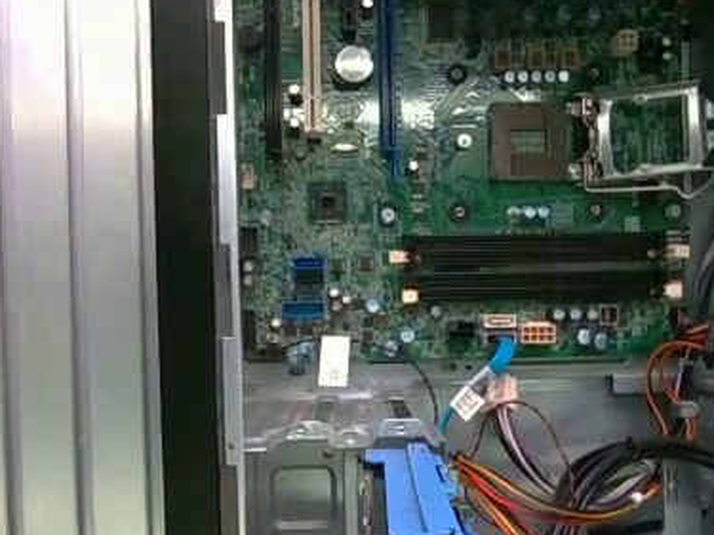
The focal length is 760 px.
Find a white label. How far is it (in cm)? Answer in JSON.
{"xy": [337, 345], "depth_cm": 35.5}
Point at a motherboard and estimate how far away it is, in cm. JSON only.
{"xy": [446, 82], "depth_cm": 41.0}
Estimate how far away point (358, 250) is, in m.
0.410
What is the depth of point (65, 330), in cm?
42.5
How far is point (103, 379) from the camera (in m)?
0.425
